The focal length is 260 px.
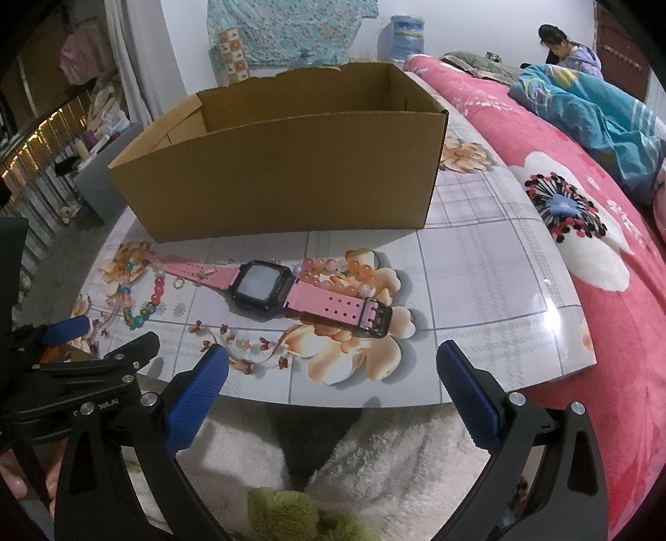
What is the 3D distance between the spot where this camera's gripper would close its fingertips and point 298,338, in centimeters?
5.3

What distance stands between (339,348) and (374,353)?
0.03 metres

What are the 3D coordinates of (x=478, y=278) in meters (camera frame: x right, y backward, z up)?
(0.121, -0.182, -0.002)

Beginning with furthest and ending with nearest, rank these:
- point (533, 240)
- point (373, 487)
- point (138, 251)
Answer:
point (138, 251)
point (533, 240)
point (373, 487)

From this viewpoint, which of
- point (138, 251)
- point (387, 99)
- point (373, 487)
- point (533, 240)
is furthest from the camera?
point (387, 99)

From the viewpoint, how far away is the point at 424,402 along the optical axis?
0.14 metres

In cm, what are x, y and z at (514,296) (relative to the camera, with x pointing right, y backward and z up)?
(14.6, -16.3, -1.6)

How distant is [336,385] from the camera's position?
155 mm

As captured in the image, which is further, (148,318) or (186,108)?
(186,108)

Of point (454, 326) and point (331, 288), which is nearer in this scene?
point (454, 326)

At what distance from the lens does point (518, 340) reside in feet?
0.47

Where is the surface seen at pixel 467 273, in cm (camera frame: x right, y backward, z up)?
(11.2, -18.6, 0.2)

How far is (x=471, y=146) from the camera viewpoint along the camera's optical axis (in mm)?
276

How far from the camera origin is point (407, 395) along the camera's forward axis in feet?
0.48

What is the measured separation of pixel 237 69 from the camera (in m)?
1.40

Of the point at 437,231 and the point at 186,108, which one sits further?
the point at 186,108

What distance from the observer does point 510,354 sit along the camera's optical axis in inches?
5.57

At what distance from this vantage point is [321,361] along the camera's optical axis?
0.544 ft

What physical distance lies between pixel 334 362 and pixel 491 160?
30.4 cm

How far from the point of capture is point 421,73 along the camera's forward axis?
546 mm

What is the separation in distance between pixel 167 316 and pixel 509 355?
28.0 cm

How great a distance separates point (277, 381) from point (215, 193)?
0.518 ft

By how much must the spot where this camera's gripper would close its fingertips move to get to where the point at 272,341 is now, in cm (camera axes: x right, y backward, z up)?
(-4.2, -4.8, -1.1)

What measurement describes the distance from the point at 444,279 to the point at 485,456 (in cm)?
15.0

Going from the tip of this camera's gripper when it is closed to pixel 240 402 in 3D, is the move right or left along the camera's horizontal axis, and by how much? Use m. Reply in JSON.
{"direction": "left", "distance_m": 0.066}

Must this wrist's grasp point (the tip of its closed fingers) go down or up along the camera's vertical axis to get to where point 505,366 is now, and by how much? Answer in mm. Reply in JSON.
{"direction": "down", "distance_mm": 26}

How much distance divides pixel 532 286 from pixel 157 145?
418 mm
